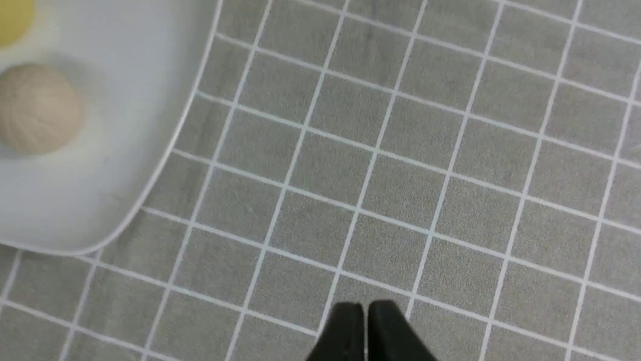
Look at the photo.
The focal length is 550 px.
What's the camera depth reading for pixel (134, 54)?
approximately 0.367 m
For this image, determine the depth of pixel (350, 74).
approximately 0.365 m
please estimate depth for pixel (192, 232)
approximately 0.352 m
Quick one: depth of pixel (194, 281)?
approximately 0.345 m
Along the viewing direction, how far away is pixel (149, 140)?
approximately 0.353 m
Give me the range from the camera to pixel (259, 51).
approximately 0.372 m
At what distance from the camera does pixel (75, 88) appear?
approximately 0.364 m
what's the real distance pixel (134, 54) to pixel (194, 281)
approximately 0.153 m
